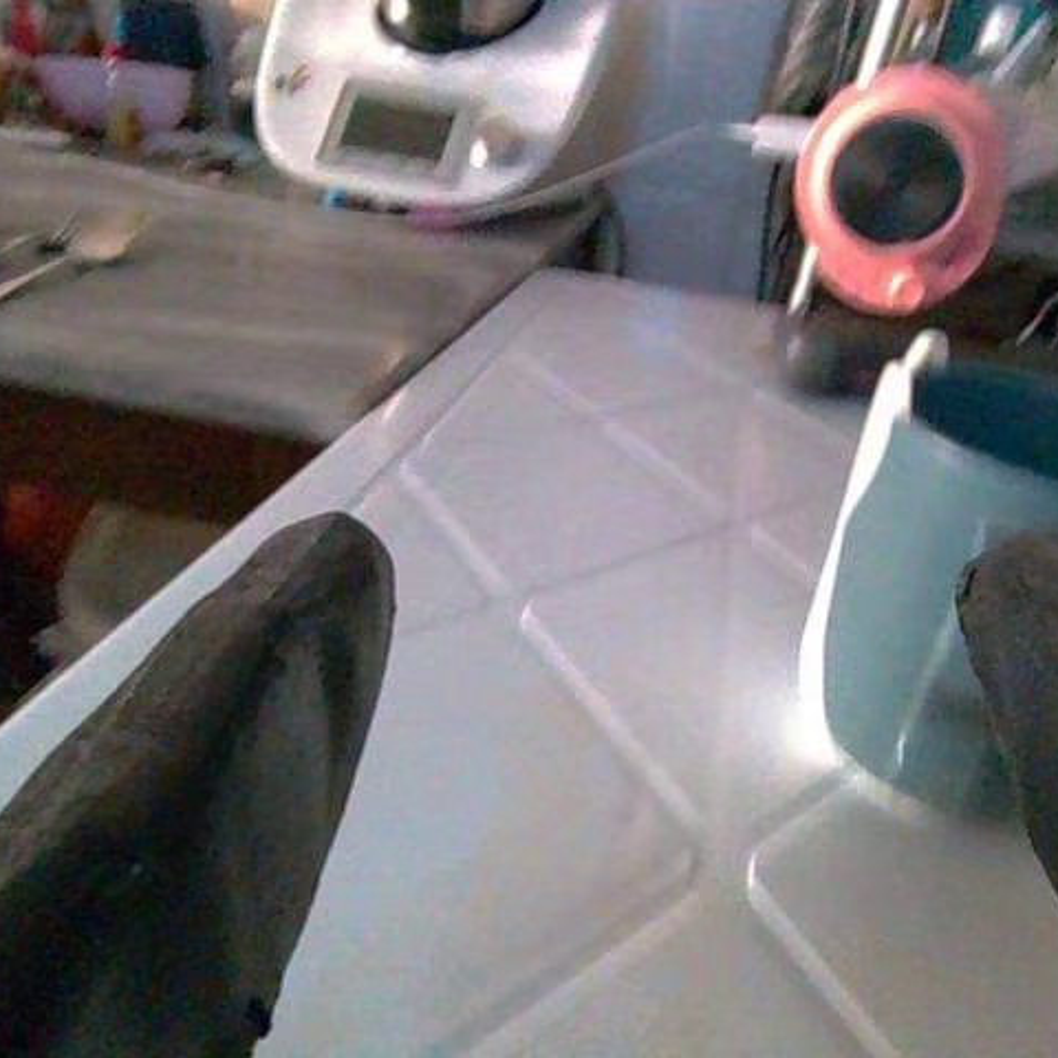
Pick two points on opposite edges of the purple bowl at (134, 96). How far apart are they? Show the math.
True span ~ 15.5 cm
Edge pixels: (42, 89), (187, 101)
Span in pixels = sqrt((187 - 42)**2 + (101 - 89)**2) = 145 px
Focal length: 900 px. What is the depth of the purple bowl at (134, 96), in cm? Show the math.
Distance from the camera = focal length * true span / span in pixels = 900 * 15.5 / 145 = 96.2 cm
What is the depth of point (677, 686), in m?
0.236
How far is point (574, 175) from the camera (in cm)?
74.9
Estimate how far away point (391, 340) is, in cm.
47.5
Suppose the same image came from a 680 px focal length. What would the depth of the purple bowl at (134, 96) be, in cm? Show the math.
Distance from the camera = focal length * true span / span in pixels = 680 * 15.5 / 145 = 72.7 cm
